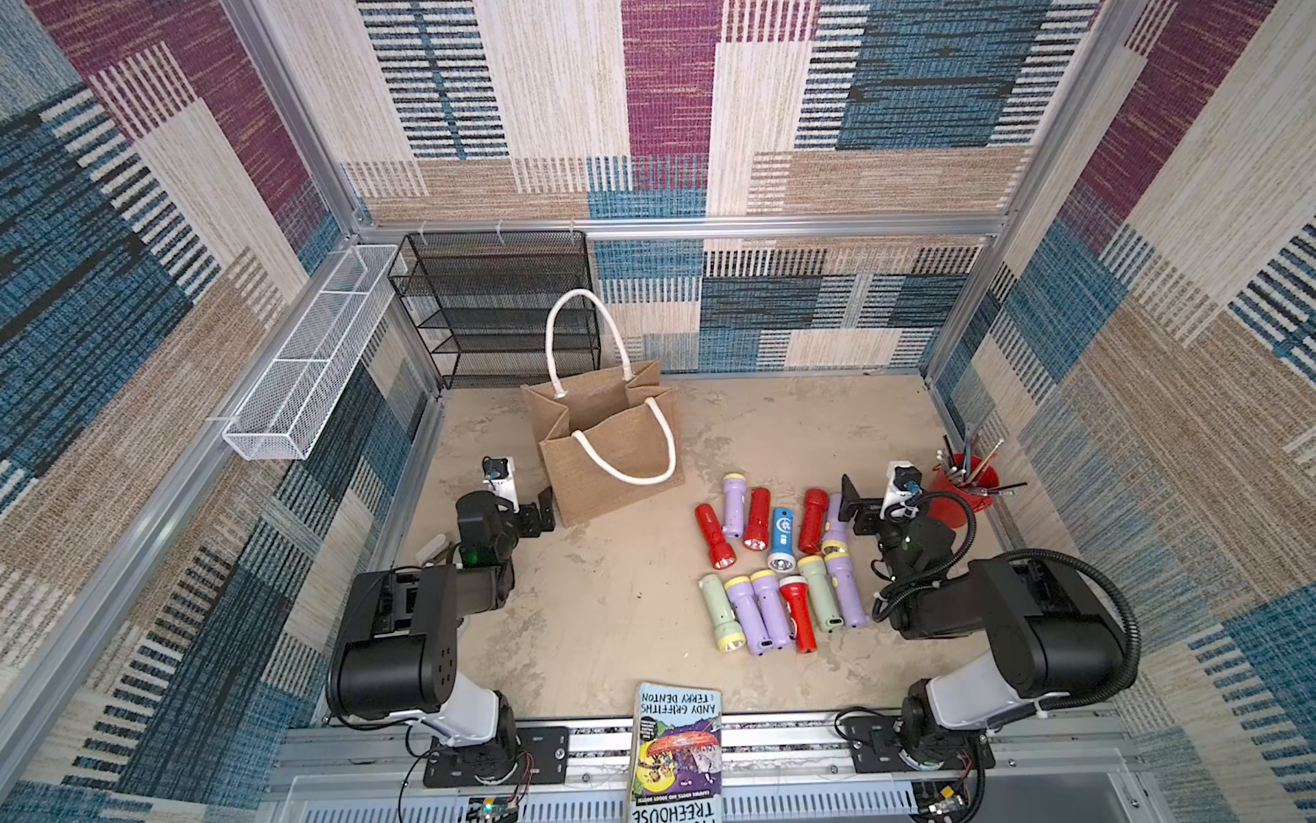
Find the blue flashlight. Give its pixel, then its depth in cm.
(782, 560), 91.2 cm
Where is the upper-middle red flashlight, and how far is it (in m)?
(756, 538), 0.943 m
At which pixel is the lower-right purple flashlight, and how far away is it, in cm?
(765, 584), 87.3 cm
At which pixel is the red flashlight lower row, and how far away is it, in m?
(794, 589), 0.871 m
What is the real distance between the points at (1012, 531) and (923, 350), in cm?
44.8
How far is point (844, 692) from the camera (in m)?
0.809
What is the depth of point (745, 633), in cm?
83.5
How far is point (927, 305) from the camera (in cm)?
113.5
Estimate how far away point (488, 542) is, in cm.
73.5
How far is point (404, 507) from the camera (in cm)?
104.9
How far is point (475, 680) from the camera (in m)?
0.826
